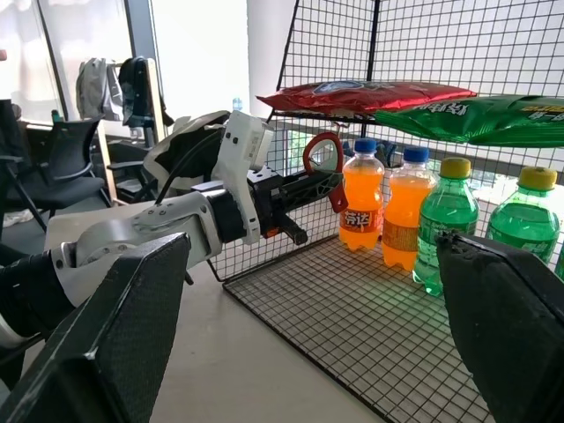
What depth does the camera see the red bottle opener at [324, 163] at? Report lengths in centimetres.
About 36.3 cm.
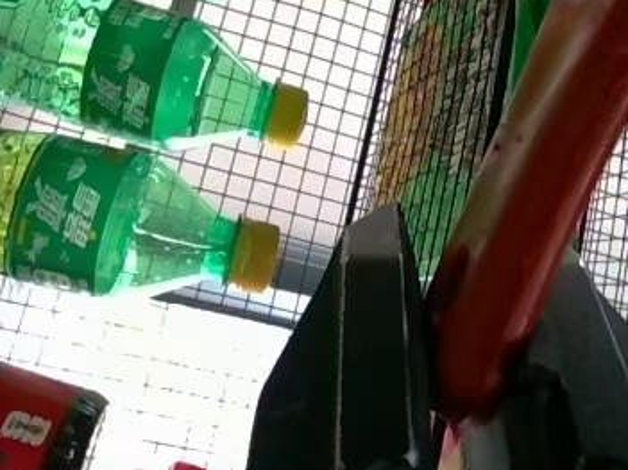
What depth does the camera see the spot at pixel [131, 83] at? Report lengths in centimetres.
About 28.7 cm.
